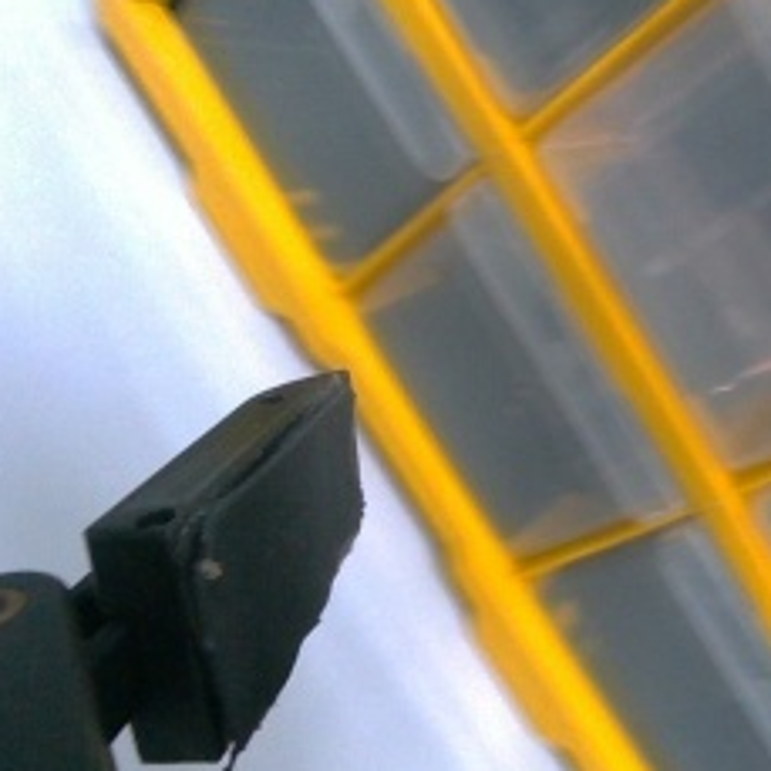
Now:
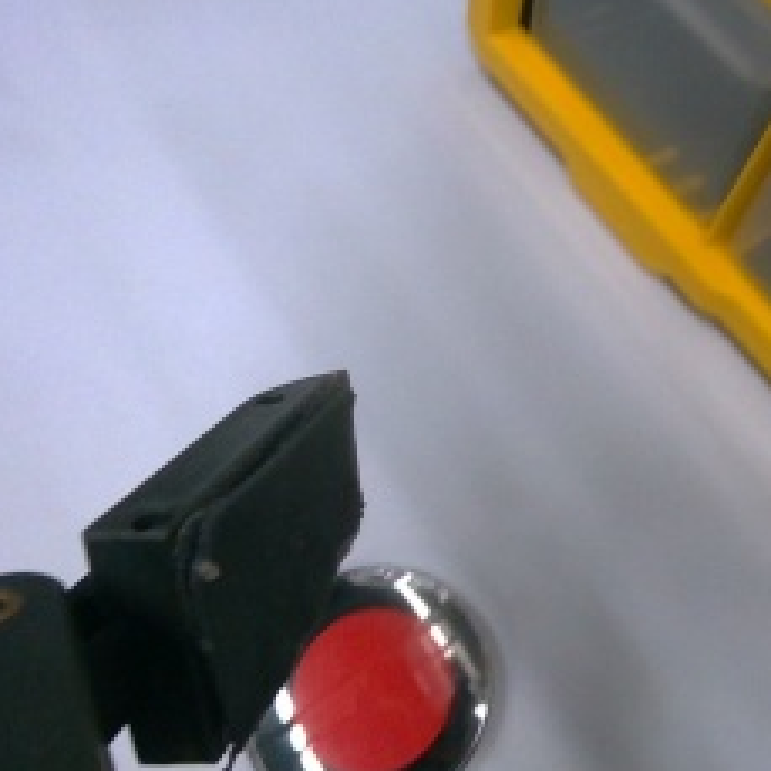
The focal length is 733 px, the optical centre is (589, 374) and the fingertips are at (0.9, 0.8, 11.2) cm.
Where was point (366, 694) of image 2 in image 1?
out of view
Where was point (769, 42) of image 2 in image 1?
[443, 140]
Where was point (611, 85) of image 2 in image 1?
[263, 110]
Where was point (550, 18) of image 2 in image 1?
[205, 12]
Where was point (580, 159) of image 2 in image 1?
[210, 173]
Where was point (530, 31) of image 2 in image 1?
[177, 17]
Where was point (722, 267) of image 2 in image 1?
[344, 322]
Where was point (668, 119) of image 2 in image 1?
[322, 166]
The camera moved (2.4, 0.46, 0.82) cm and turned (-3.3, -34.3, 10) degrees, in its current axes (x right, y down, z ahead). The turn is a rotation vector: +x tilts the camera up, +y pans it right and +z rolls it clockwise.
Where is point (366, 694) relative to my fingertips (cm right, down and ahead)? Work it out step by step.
In image 1: out of view, so can't triangulate
Estimated depth ≈ 18.6 cm
Right of the camera = (x − centre x) × depth / focal length = (366 − 589) × 18.6 / 733 = -5.7 cm
Down from the camera = (y − centre y) × depth / focal length = (694 − 374) × 18.6 / 733 = 8.1 cm
Offset = (right, down, depth) − fingertips = (-5.7, 8.1, 18.6) − (0.9, 0.8, 11.2) = (-6.6, 7.3, 7.4) cm
Would the fingertips close on that exact spot? no
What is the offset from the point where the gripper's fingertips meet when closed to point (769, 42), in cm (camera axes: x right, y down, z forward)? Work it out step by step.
In image 1: (443, 140)
Lens distortion: small
Corrected for the turn = (443, 140) rotated by (3.3, 34.3, -10) degrees = (852, 69)
Disparity in x = 852 − 769 = 83 px
Pixels from centre = 852 − 589 = 263 px
Depth = (focal length × move right − pixels from centre × move ahead) / disparity = (733 × 2.4 − 263 × 0.82) / 83 = (1759.2 − 215.66) / 83 = 1543.54 / 83 = 18.6 cm
Right of the camera = (x − centre x) × depth / focal length = (769 − 589) × 18.6 / 733 = 4.6 cm
Down from the camera = (y − centre y) × depth / focal length = (42 − 374) × 18.6 / 733 = -8.4 cm
Offset = (right, down, depth) − fingertips = (4.6, -8.4, 18.6) − (0.9, 0.8, 11.2) = (3.7, -9.2, 7.4) cm
Would the fingertips close on that exact spot? no
